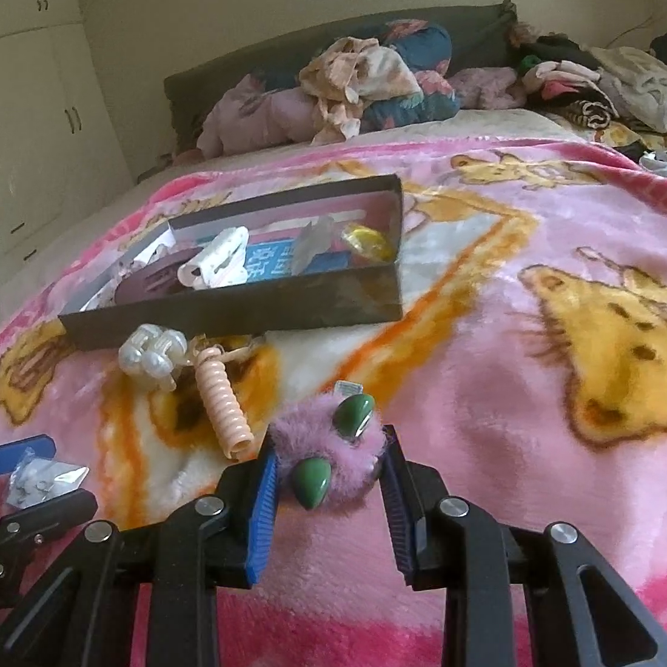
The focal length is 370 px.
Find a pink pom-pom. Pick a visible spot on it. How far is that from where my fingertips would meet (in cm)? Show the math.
Where the fingertips would meet: pixel (333, 446), depth ≈ 12.9 cm
Pink pom-pom: pixel (302, 430), depth ≈ 10.0 cm
Forward = object depth − fingertip depth = 10.0 − 12.9 = -2.9 cm
Right of the fingertips ≈ -0.9 cm
Down from the fingertips ≈ -1.3 cm
Total distance = √(forward² + right² + down²) = √((-2.9)² + (-0.9)² + (-1.3)²) = 3.3 cm
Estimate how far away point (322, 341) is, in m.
0.221
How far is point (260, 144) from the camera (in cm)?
127.6
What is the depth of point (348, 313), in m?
0.226
